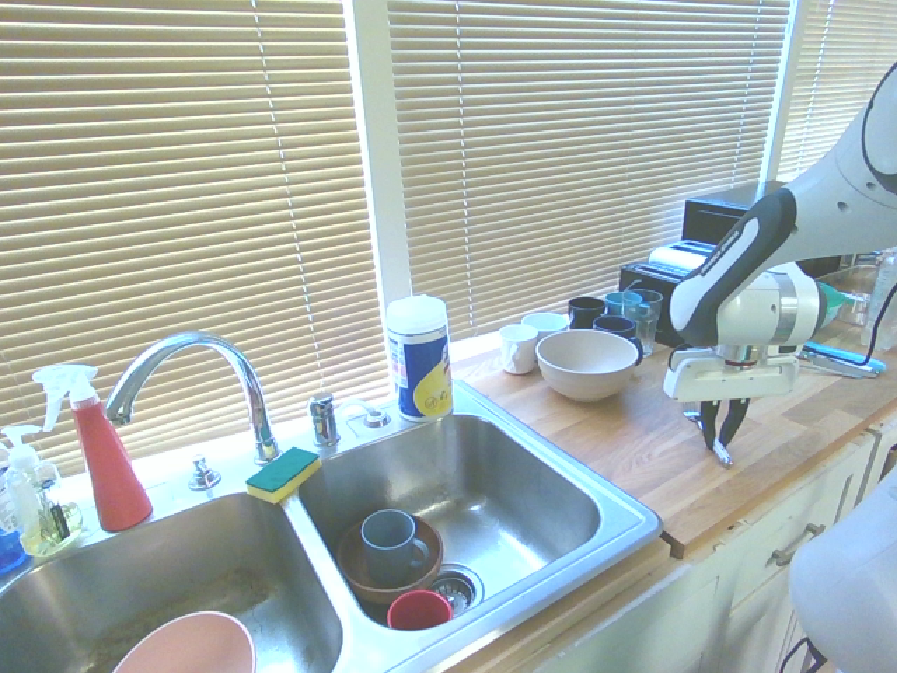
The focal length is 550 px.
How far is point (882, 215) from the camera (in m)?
0.47
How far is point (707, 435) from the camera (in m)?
0.88
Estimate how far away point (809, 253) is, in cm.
54.1
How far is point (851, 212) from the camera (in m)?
0.49
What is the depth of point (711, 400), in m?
0.85
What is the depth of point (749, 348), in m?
0.78
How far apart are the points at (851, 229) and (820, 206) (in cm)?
3.3
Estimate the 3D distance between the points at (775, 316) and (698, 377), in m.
0.18
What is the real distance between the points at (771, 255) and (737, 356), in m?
0.27
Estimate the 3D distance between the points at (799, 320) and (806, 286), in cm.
4.3
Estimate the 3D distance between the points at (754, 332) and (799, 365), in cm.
21.2
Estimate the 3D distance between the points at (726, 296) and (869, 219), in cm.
16.9
